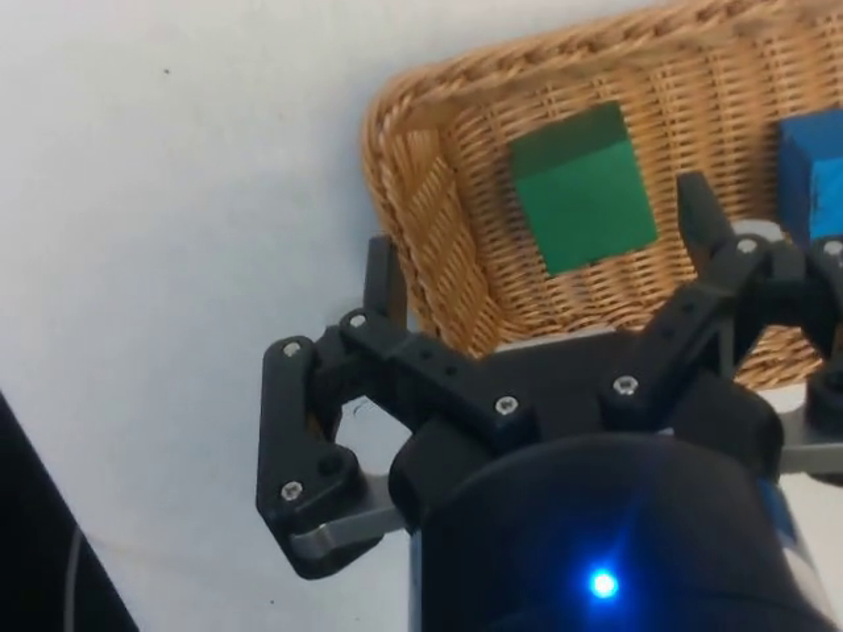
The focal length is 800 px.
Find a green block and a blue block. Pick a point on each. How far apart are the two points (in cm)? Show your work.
Green block: pixel (582, 186), depth ~ 33.0 cm
Blue block: pixel (814, 171), depth ~ 32.7 cm
Difference across the image ~ 9.3 cm
Depth difference = 33.0 - 32.7 = 0.3 cm
Distance = sqrt(difference across the image**2 + depth difference**2) = sqrt(9.3**2 + 0.3**2) = 9.3 cm
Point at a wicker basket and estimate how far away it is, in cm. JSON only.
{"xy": [410, 224], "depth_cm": 35.3}
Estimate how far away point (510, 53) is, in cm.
30.6
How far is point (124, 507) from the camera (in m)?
0.567
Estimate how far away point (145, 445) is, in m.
0.529
